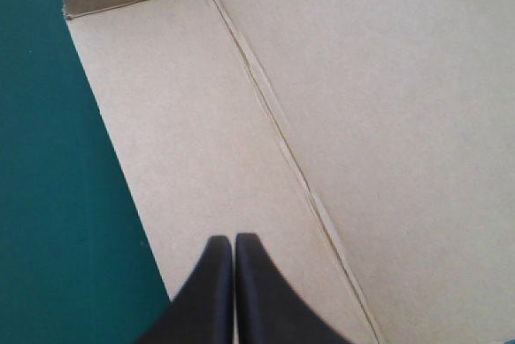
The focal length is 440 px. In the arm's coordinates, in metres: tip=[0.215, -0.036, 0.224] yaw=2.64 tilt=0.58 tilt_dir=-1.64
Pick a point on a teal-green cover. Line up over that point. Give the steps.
Teal-green cover: pixel (56, 286)
Going straight down, the gripper lands at: (298, 241)
Offset right in the image ≈ -0.176 m
Offset up in the image ≈ -0.030 m
Image right, in the arm's axes = (cos(yaw), sin(yaw)) = (cos(2.64), sin(2.64)) = (-0.877, 0.481)
Image up, in the arm's axes = (-sin(yaw), cos(yaw)) = (-0.481, -0.877)
Move = offset right × image right + offset up × image up = -0.176 × (-0.877, 0.481) + (-0.030) × (-0.481, -0.877) = (0.169, -0.058) m
Goal = tip + move = (0.215, -0.036) + (0.169, -0.058) = (0.384, -0.094) m
Length of the move = √(0.169² + (-0.058)²) = 0.179 m
Lined up before moving (within 0.02 m)? 0.179 ≥ 0.02, so no
